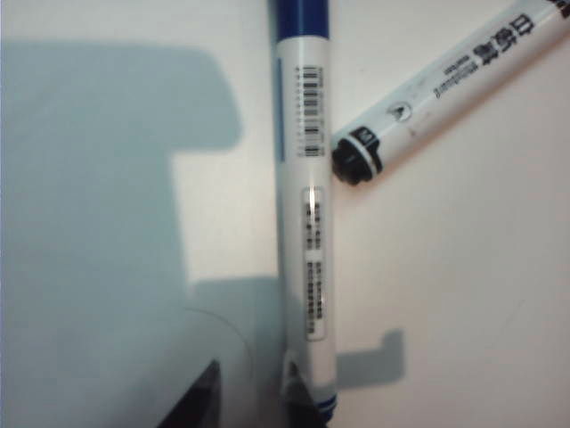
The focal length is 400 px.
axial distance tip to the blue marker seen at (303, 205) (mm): 37
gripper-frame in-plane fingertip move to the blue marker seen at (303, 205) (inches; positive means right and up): [+0.5, +1.0]
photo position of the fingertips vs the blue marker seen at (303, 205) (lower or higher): lower
